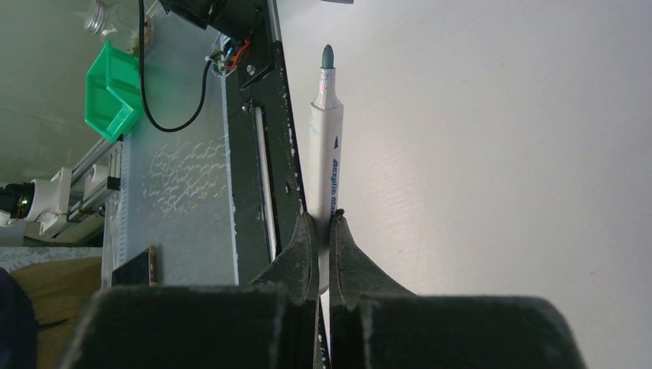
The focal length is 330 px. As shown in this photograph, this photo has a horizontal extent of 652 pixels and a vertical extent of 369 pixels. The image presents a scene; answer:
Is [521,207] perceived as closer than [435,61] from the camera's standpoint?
Yes

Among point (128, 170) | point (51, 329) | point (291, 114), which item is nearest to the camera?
point (291, 114)

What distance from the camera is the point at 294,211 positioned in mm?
388

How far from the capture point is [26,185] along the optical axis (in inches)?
32.98

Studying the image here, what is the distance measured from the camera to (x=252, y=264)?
41.3 cm

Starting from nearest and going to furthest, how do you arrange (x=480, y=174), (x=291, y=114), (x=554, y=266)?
(x=554, y=266) → (x=480, y=174) → (x=291, y=114)

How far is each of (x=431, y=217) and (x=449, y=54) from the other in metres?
0.150

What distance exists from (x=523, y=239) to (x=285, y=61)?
1.167 feet

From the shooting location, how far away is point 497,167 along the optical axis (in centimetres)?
26.3

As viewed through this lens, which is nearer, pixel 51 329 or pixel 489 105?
pixel 489 105

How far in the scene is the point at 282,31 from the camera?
46.7cm

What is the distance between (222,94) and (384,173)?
0.326 m

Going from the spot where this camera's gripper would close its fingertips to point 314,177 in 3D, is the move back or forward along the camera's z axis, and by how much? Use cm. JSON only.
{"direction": "back", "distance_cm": 2.1}

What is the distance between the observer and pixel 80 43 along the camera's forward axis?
139.3 cm

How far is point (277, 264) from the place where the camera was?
3.58 inches

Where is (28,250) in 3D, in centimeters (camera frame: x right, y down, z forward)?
(-146.1, 31.9, 159.8)

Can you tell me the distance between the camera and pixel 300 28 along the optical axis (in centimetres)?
44.4

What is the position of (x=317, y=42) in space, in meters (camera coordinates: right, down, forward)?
(-0.014, -0.179, 0.417)

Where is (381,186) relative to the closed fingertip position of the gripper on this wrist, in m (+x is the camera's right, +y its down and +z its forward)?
(0.053, -0.015, 0.175)

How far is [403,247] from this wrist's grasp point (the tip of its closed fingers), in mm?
171

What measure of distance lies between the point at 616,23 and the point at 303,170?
0.300 metres

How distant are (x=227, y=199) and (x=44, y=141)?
5.685ft

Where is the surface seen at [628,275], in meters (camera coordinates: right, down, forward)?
(0.188, 0.057, 0.205)

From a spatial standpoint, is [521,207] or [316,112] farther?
[521,207]

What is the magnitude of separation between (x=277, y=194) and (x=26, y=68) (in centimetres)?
160.3

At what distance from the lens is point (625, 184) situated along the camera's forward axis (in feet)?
0.700

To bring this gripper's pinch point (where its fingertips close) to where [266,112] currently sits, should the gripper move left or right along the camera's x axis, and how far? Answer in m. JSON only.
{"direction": "left", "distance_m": 0.084}
